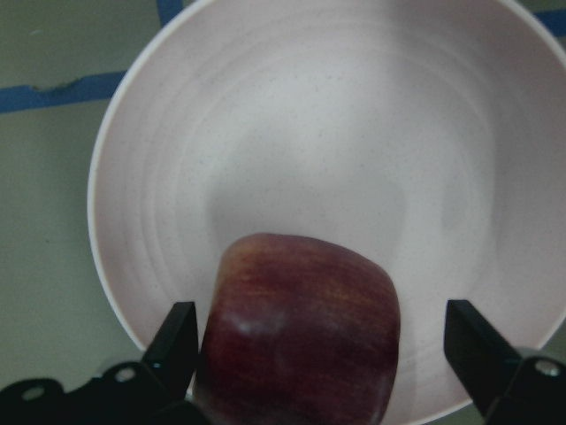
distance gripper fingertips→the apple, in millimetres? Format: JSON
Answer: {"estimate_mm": 44}
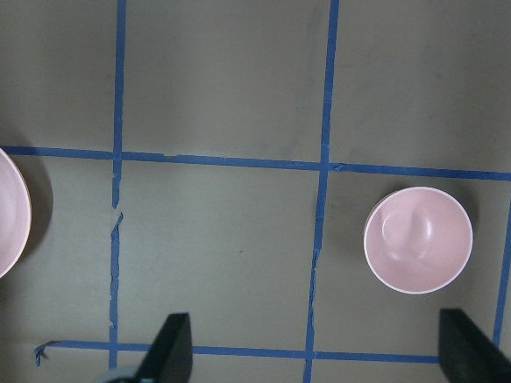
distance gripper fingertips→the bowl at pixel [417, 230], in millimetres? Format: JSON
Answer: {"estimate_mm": 368}
